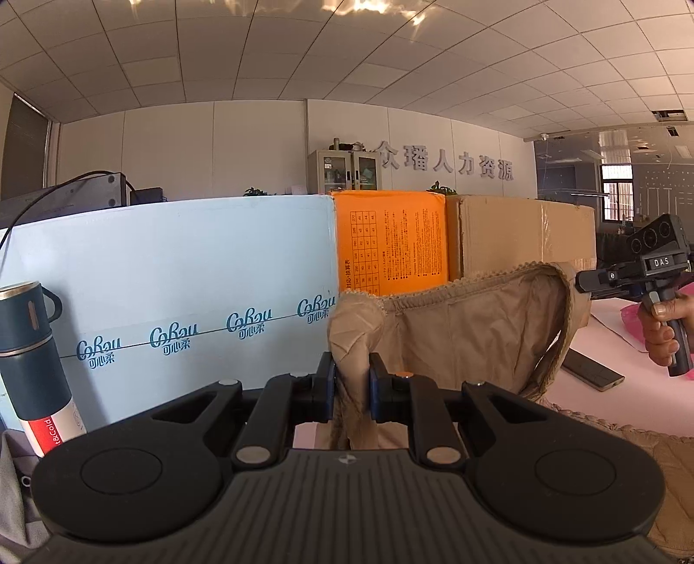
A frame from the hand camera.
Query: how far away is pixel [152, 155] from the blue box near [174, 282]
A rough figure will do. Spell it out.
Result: four hundred thirty-two centimetres
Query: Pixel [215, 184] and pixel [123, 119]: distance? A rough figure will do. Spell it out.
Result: one hundred seventy-three centimetres
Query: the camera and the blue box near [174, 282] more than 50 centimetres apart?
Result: no
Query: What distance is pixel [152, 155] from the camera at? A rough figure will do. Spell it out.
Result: three hundred forty-nine centimetres
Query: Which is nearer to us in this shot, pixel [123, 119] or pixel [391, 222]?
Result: pixel [391, 222]
